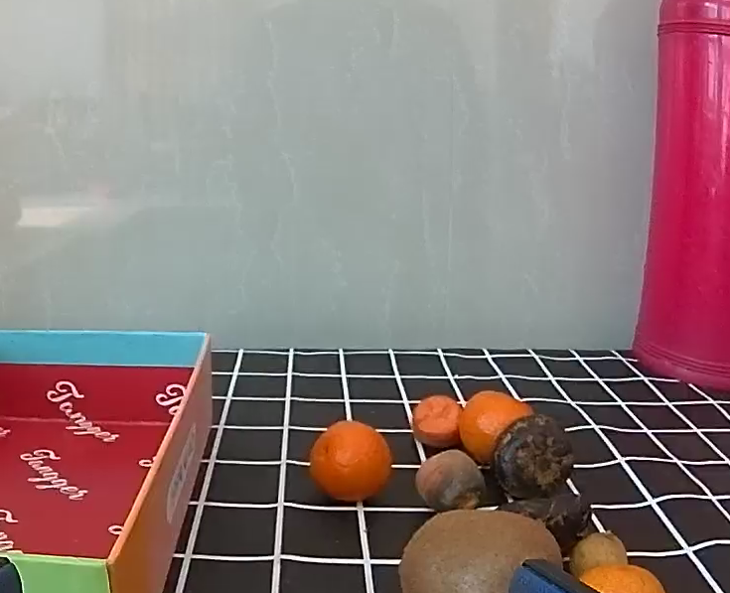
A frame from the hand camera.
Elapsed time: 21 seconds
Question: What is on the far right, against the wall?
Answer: It is a tall, shiny pink-red cylindrical container.

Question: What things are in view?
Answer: There are oranges, a kiwi, other round produce, an open colorful box, a pink-red container and a black cloth with white grid lines.

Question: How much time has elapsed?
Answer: 21 seconds have elapsed.

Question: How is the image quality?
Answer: The photo is evenly lit but a little soft, with fine detail smoothed over.

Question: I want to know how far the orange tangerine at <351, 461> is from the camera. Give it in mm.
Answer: 348mm

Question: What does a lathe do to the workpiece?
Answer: Spins it against a cutting tool

